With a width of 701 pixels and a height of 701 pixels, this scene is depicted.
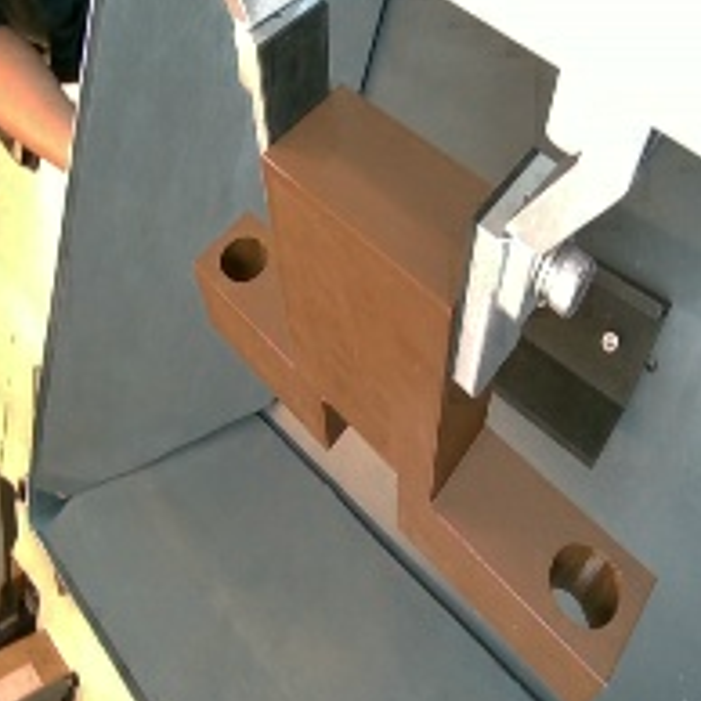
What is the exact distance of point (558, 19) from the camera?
71mm

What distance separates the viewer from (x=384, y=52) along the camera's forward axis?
45.9 cm

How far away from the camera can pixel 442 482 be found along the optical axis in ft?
0.55

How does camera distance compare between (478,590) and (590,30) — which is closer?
(590,30)

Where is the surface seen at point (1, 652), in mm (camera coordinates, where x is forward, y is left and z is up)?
(2302, 1456, -946)

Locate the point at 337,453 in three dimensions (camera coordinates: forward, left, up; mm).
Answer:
(511, 11, -70)

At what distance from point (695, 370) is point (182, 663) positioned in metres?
0.42

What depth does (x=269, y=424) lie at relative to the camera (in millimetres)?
558

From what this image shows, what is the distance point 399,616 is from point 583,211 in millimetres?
402

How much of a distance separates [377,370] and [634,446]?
11.39 inches

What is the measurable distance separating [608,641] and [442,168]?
0.10m

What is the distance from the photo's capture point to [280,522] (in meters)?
0.50

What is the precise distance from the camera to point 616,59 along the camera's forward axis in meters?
0.07

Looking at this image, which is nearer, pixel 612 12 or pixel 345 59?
pixel 612 12

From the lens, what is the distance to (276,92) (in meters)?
0.14

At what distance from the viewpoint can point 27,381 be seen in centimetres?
221.5

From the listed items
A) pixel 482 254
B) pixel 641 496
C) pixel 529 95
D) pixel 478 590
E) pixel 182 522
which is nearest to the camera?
pixel 482 254

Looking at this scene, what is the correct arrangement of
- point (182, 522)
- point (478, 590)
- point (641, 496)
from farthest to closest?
point (182, 522), point (641, 496), point (478, 590)

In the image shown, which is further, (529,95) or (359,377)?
(529,95)

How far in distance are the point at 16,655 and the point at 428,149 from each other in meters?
2.77

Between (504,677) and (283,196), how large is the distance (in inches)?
14.82

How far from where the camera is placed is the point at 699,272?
0.34 metres

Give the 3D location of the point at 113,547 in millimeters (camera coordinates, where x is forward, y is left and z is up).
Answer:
(515, 219, -137)
